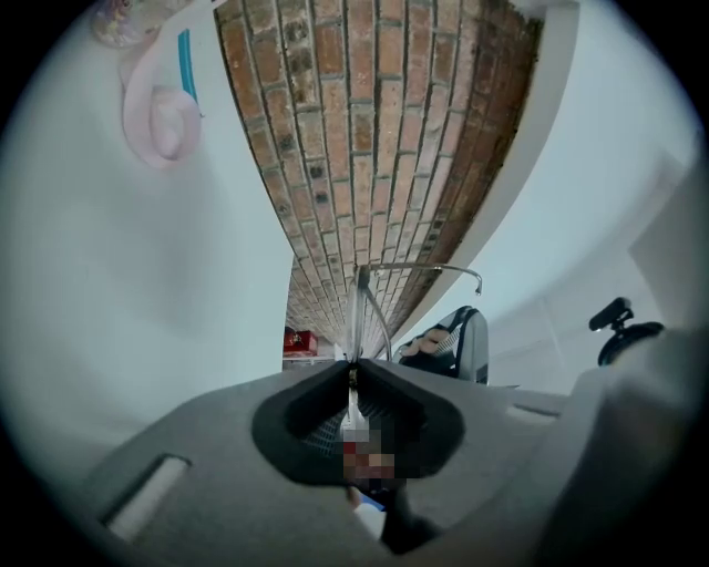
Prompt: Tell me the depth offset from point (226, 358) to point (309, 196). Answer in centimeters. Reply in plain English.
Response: The gap is 19.7 cm.

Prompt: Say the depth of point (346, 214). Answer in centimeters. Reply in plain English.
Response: 52.0 cm, roughly.

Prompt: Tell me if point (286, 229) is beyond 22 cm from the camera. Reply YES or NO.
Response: YES

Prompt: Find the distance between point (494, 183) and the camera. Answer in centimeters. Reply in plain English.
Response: Maybe 41.6 cm.

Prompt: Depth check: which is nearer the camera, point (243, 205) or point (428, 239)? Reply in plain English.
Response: The nearer one is point (243, 205).

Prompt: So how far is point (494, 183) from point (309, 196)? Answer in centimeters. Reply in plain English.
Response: roughly 60.8 cm

